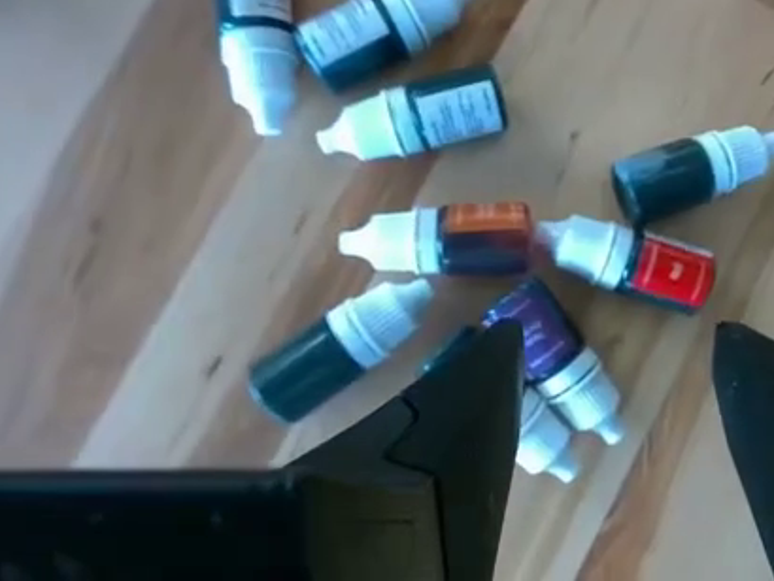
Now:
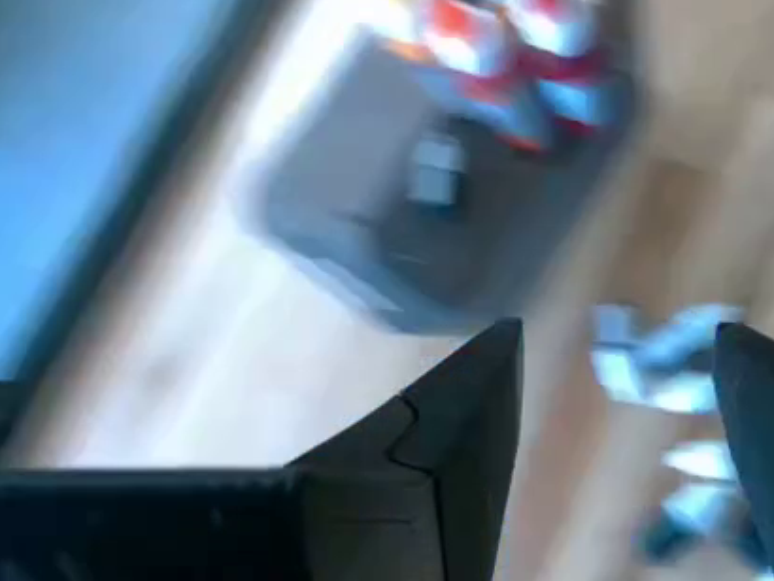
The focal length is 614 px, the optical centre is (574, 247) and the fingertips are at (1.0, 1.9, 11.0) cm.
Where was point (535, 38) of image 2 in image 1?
out of view
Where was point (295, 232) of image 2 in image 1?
out of view
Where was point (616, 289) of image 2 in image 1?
out of view
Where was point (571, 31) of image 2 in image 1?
out of view
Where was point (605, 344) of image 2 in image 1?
[241, 20]
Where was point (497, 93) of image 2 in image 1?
out of view
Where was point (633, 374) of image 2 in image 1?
[267, 75]
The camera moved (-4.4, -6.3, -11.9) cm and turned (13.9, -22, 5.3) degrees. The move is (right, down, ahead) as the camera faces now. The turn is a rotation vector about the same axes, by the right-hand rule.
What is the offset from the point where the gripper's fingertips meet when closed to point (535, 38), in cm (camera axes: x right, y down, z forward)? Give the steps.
In image 1: out of view, so can't triangulate
Estimated depth ≈ 27.5 cm
Right of the camera = (x - centre x) · depth / focal length = (535 - 574) · 27.5 / 614 = -1.7 cm
Down from the camera = (y - centre y) · depth / focal length = (38 - 247) · 27.5 / 614 = -9.4 cm
Offset = (right, down, depth) - fingertips = (-1.7, -9.4, 27.5) - (1.0, 1.9, 11.0) = (-2.7, -11.3, 16.5) cm
Between the fingers? no
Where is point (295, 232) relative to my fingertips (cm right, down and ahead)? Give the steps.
In image 1: out of view, so can't triangulate
Estimated depth ≈ 31.6 cm
Right of the camera ≈ -14.5 cm
Down from the camera ≈ -0.7 cm
Offset = (right, down, depth) - fingertips = (-14.5, -0.7, 31.6) - (1.0, 1.9, 11.0) = (-15.5, -2.6, 20.6) cm
Between the fingers? no
